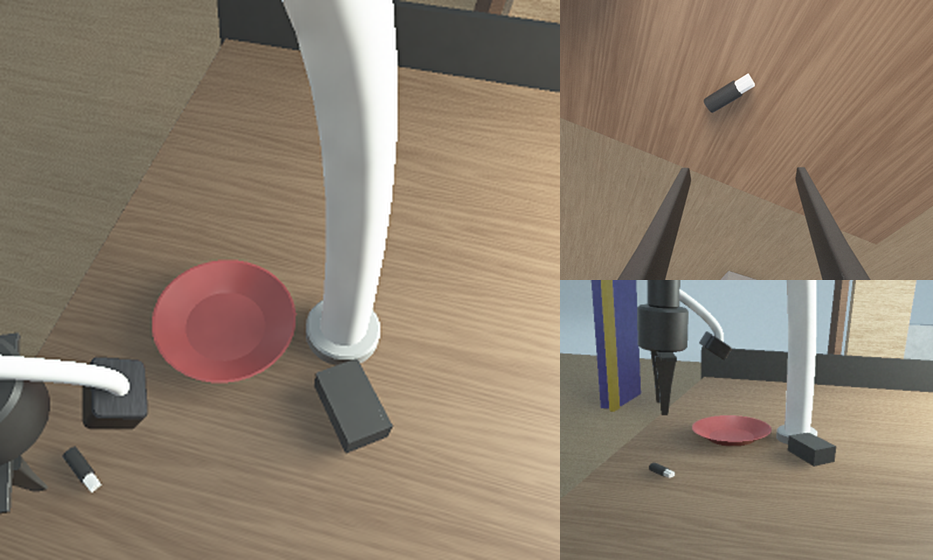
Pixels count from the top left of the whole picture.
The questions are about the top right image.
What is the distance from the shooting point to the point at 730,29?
0.629ft

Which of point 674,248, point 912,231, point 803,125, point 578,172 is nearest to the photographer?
point 803,125

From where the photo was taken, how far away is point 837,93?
8.54 inches

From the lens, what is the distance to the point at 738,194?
3.864ft

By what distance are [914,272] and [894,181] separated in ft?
5.758

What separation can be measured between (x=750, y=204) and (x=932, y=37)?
44.33 inches

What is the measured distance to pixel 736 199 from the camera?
1.199 m

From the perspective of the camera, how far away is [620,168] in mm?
1121

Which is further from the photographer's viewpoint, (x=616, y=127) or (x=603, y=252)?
(x=603, y=252)

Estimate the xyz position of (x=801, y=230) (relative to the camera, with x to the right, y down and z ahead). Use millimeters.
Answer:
(331, 539, 1311)

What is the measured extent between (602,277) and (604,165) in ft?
3.955

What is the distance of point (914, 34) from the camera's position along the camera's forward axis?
7.35 inches

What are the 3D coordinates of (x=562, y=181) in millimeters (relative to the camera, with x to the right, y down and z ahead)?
(-993, 222, 1191)

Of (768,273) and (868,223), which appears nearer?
(868,223)

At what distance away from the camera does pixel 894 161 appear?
0.257 metres

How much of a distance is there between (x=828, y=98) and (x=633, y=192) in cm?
125.8

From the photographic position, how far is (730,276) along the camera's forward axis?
1563mm

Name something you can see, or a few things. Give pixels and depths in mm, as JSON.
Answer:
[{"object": "plug", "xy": [728, 93], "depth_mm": 208}]
